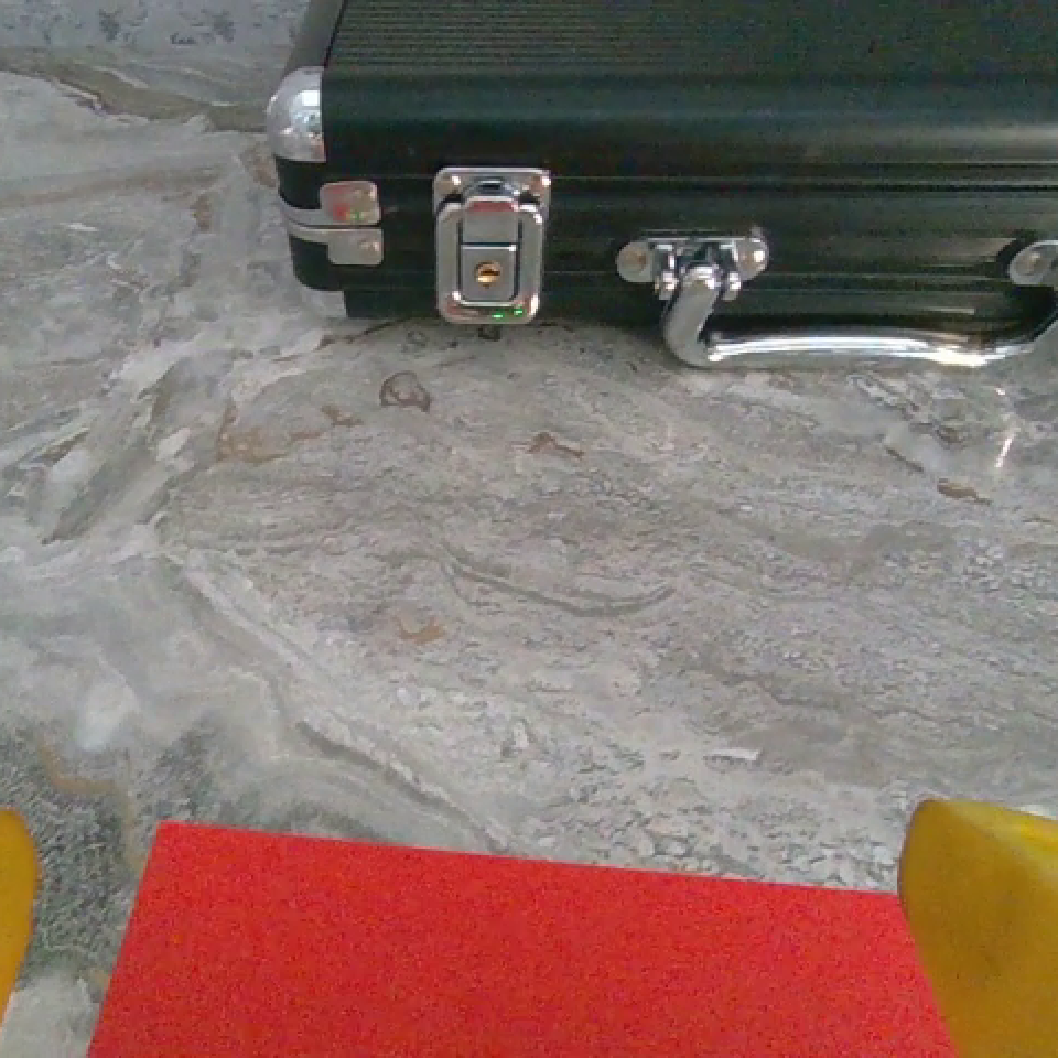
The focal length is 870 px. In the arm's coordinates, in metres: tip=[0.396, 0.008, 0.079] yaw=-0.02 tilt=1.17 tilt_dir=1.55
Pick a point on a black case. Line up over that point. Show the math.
Black case: pixel (726, 133)
Going straight down, the gripper lands at: (463, 997)
Gap right in the image ≈ 0.059 m
Gap up in the image ≈ 0.157 m
Image right, in the arm's axes = (cos(yaw), sin(yaw)) = (cos(-0.02), sin(-0.02)) = (1.000, -0.020)
Image up, in the arm's axes = (-sin(yaw), cos(yaw)) = (0.020, 1.000)
Move = gap right * image right + gap up * image up = 0.059 * (1.000, -0.020) + 0.157 * (0.020, 1.000) = (0.062, 0.156) m
Goal = tip + move = (0.396, 0.008) + (0.062, 0.156) = (0.458, 0.164) m
Distance to move = sqrt(0.062^2 + 0.156^2) = 0.168 m
Lined up already (within 0.02 m)? 0.168 >= 0.02, so no
